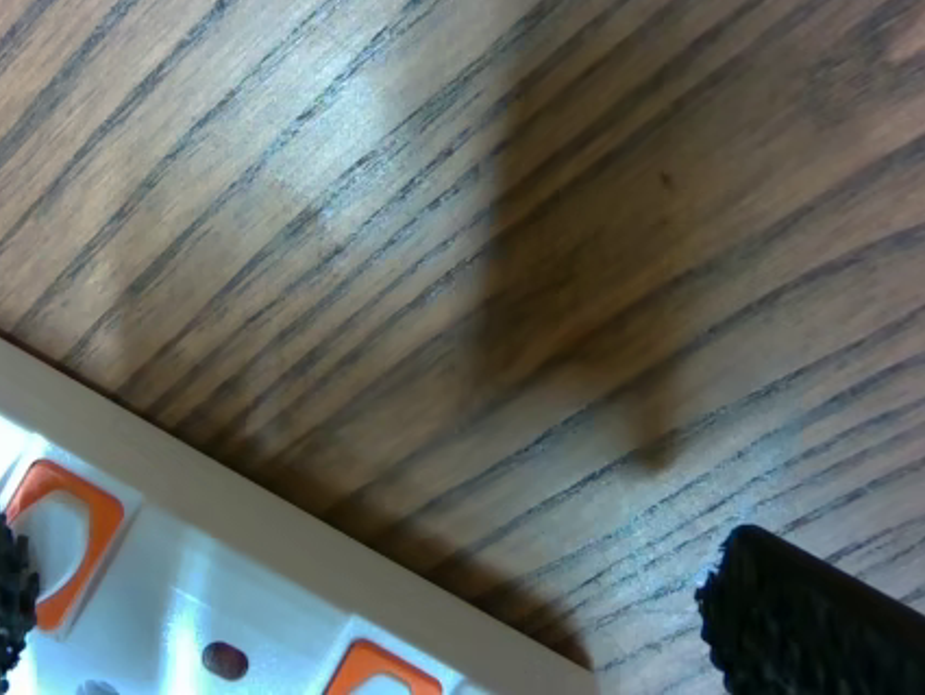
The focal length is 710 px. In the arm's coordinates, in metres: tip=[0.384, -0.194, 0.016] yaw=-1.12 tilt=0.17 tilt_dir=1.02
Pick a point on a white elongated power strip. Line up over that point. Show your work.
White elongated power strip: pixel (214, 595)
Going straight down, the gripper lands at: (391, 470)
Gap right in the picture: about -0.024 m
Gap up in the picture: about -0.010 m
Picture right, in the arm's axes = (cos(yaw), sin(yaw)) = (cos(-1.12), sin(-1.12)) = (0.436, -0.900)
Picture up, in the arm's axes = (-sin(yaw), cos(yaw)) = (0.900, 0.436)
Move = gap right * picture right + gap up * picture up = -0.024 * (0.436, -0.900) + (-0.010) * (0.900, 0.436) = (-0.019, 0.017) m
Goal = tip + move = (0.384, -0.194) + (-0.019, 0.017) = (0.365, -0.177) m
Length of the move = sqrt((-0.019)^2 + 0.017^2) = 0.025 m
Lined up before the move (within 0.02 m)? 0.025 >= 0.02, so no
